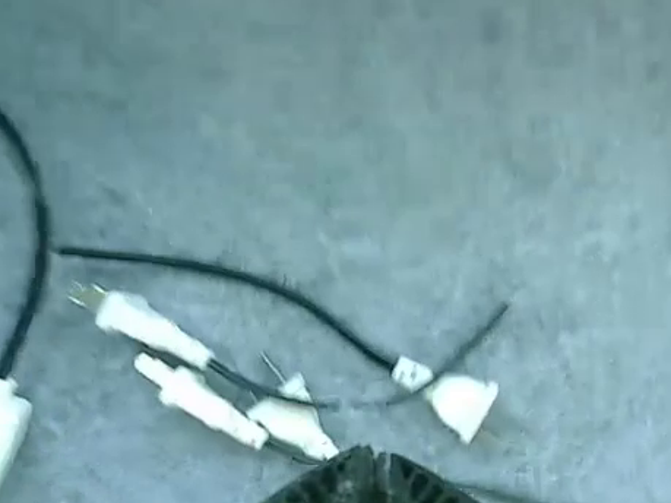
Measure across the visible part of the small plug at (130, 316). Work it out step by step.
Actual span ≈ 5.9 cm
Edge pixels: (69, 293), (207, 346)
Apparent span = √((207 - 69)² + (346 - 293)²) = 148 px
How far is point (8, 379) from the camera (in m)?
0.25
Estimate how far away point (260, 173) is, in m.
0.25
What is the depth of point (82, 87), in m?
0.24
